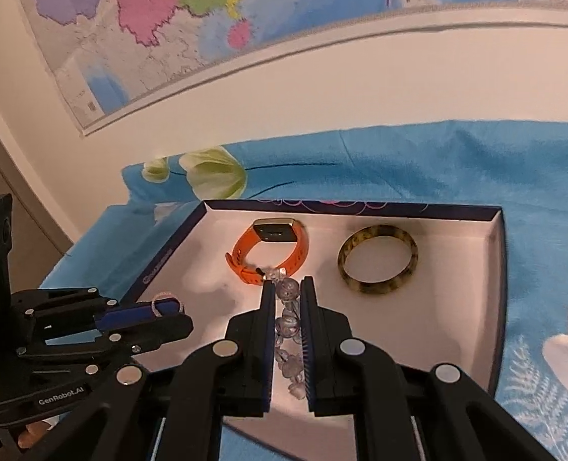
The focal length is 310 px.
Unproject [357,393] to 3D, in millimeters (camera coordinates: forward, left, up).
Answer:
(68, -18, -41)

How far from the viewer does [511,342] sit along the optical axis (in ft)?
0.460

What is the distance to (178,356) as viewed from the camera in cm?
22.9

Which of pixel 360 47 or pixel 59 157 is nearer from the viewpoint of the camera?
pixel 360 47

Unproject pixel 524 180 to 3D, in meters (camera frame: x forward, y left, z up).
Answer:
(0.221, -0.223, 0.043)

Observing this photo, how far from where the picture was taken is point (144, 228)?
16.27 inches

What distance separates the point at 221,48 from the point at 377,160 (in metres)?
0.214

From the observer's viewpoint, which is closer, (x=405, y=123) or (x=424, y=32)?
(x=424, y=32)

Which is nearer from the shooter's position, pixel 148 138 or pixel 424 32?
pixel 424 32

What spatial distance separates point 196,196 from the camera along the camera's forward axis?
0.469 meters

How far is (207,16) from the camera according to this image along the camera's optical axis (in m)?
0.275

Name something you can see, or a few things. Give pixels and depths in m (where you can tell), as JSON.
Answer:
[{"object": "tray", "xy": [498, 267], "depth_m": 0.166}, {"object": "pink ring", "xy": [164, 302]}, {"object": "clear bead bracelet", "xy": [290, 317]}]

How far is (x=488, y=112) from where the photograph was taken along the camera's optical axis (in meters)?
0.227

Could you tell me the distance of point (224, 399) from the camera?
6.8 centimetres

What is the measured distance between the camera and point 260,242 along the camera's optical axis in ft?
0.973

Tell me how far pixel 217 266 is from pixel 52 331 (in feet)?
0.553

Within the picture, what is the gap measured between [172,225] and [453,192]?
0.327 metres

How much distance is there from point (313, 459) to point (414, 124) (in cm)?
29.0
